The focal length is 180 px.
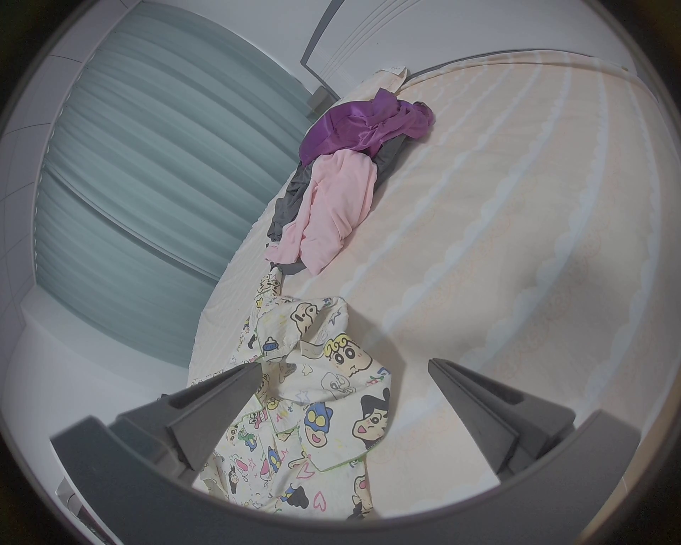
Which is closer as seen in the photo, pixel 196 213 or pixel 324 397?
pixel 324 397

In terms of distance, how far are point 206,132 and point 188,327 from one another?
187.5 centimetres

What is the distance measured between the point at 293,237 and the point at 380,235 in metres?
0.165

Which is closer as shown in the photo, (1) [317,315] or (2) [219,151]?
(1) [317,315]

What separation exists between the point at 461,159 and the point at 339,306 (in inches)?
9.95

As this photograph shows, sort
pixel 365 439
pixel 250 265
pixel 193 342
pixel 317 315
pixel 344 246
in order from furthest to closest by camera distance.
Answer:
1. pixel 193 342
2. pixel 250 265
3. pixel 344 246
4. pixel 317 315
5. pixel 365 439

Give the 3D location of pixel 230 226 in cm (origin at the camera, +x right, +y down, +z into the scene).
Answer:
(-89.7, -38.7, 135.4)

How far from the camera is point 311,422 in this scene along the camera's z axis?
5.81 inches

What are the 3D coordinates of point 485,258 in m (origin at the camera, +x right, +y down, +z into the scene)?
(0.125, -0.012, 0.131)

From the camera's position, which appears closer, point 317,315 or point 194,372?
point 317,315

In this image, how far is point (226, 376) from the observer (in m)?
0.066

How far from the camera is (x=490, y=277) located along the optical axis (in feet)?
0.401

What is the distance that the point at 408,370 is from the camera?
0.451 feet

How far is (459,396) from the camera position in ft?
0.193

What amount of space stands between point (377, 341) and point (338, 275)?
4.63 inches

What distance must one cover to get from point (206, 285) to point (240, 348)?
1521 millimetres

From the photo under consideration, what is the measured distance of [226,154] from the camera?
107.9 cm

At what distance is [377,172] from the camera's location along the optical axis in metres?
0.271

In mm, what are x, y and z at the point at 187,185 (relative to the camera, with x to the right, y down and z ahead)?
(-1160, -670, 1061)

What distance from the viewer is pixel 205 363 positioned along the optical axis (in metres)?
0.609

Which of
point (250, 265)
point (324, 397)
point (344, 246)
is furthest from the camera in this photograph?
point (250, 265)

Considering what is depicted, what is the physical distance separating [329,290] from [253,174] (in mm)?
1411

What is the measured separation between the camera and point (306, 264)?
0.308 m
